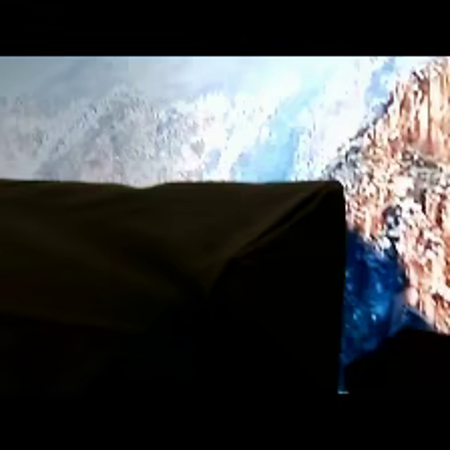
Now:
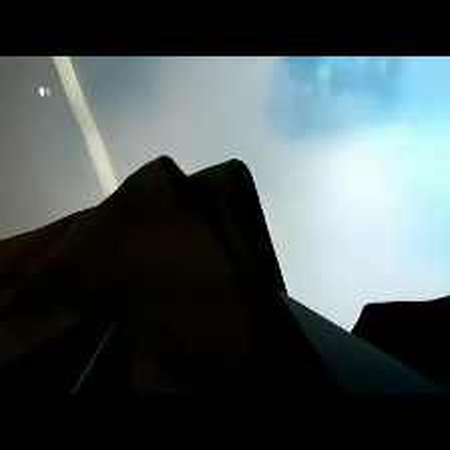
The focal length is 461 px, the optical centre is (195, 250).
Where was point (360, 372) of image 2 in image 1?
on the gripper
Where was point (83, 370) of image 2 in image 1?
on the gripper
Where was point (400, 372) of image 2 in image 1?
on the gripper
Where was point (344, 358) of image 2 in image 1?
on the gripper
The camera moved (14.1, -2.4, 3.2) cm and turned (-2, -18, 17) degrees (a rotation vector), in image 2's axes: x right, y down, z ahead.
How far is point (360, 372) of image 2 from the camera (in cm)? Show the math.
In image 1: it moves with the camera, so can't triangulate
Depth by eye ≈ 10.6 cm
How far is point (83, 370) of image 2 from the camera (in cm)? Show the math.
In image 1: it moves with the camera, so can't triangulate
Depth by eye ≈ 11.4 cm
